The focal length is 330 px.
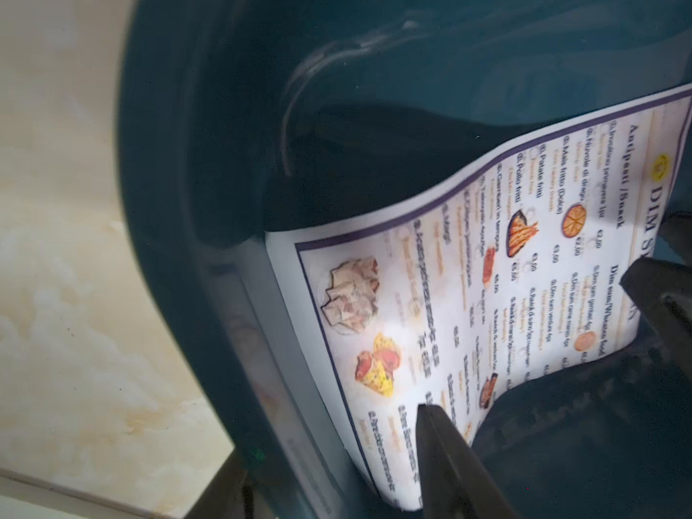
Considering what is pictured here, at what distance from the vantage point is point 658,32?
0.118 m

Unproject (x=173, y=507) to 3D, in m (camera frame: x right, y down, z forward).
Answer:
(-0.087, 0.117, 0.174)

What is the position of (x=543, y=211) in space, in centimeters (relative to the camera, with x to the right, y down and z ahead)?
(8.5, -2.0, 14.1)

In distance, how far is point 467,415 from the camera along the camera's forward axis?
16.9 cm

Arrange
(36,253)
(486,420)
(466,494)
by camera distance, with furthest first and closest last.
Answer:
1. (486,420)
2. (36,253)
3. (466,494)

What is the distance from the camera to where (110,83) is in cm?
9.7

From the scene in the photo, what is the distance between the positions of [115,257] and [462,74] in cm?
13.2

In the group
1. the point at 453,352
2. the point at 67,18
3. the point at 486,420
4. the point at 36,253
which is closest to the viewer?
the point at 67,18

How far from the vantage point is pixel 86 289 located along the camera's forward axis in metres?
0.120

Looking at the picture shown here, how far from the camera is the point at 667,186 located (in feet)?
0.503

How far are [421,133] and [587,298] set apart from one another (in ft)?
0.427

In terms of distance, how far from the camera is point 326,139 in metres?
0.106

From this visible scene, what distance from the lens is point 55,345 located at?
12.5cm

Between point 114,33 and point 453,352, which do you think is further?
point 453,352

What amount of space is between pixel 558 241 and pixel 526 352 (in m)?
0.061

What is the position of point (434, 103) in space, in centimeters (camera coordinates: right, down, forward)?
(2.9, -4.9, 10.7)

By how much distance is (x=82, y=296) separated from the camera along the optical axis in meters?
0.120

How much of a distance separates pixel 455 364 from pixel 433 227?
0.064 meters

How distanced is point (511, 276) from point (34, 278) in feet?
0.611

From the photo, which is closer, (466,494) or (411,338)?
(466,494)

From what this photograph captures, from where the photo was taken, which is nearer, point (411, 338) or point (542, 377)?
point (411, 338)

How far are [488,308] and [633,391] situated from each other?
11.3 cm

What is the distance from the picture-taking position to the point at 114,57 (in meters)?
0.095
